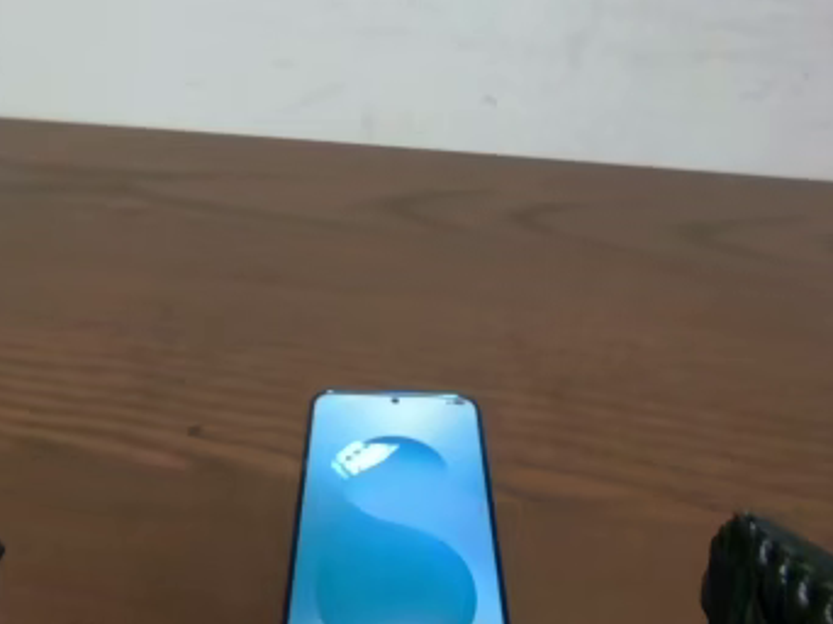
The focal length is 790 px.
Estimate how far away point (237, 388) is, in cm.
36.9
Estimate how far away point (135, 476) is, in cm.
32.1
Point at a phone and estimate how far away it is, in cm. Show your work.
Pixel: (390, 569)
Edges: (293, 553), (495, 553)
Span in pixels = 495 - 293 = 202 px
Real span ≈ 7.2 cm
Depth = focal length * real span / span in pixels = 790 * 7.2 / 202 = 28.2 cm
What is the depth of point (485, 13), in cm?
56.0
